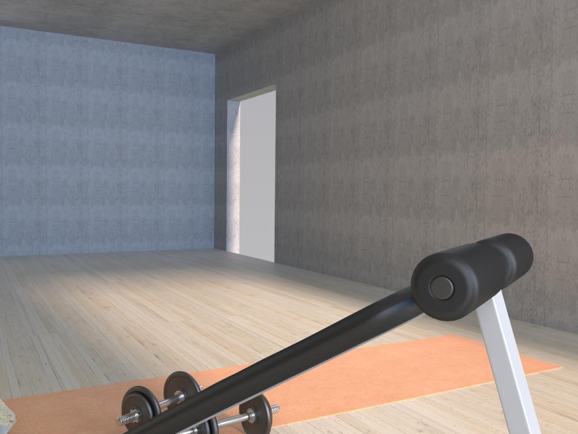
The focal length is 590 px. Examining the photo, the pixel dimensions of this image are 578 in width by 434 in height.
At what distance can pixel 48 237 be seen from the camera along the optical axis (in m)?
7.43

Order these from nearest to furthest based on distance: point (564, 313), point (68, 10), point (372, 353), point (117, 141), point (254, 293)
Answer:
point (372, 353) → point (564, 313) → point (254, 293) → point (68, 10) → point (117, 141)

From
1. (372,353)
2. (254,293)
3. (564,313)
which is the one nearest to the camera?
(372,353)

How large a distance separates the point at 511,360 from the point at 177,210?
25.0 feet

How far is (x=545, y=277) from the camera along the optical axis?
3651 mm

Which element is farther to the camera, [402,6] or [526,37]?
[402,6]

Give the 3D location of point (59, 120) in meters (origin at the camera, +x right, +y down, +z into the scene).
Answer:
(-2.89, -1.21, 7.44)

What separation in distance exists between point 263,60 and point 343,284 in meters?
3.15

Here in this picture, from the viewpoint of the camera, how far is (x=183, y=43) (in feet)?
25.7

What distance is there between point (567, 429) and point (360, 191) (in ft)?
11.3

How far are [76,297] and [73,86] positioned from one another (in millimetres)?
3947

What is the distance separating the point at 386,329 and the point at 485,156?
11.6 ft

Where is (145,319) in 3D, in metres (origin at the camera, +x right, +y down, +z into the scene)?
(-0.91, 0.65, 3.76)

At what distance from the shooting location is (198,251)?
8.03 meters

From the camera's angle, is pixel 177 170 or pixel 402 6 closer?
pixel 402 6

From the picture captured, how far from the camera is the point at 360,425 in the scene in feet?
6.82

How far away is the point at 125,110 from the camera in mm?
7825

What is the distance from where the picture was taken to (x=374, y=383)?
2.53 metres

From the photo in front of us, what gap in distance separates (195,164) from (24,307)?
14.7ft

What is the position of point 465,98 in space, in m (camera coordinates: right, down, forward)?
(1.26, -0.85, 4.22)

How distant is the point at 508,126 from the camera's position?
12.7ft

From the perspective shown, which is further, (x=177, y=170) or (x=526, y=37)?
(x=177, y=170)

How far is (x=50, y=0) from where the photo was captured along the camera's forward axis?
6.12 meters
